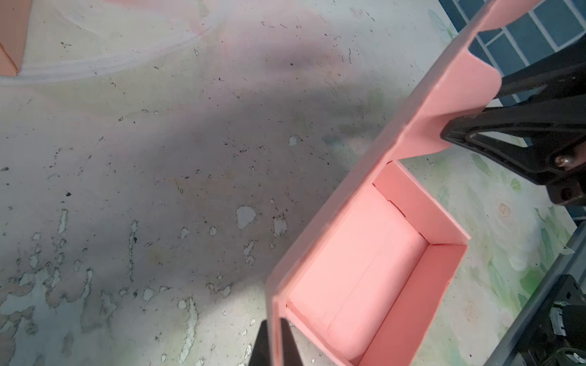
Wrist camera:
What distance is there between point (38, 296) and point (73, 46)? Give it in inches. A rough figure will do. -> 8 in
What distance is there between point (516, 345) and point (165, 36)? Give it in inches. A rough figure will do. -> 21 in
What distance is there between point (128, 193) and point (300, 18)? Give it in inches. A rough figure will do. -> 13 in
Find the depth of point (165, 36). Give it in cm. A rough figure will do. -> 24 cm
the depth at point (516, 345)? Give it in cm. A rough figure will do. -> 32 cm
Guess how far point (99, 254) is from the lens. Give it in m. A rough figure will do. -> 0.16 m
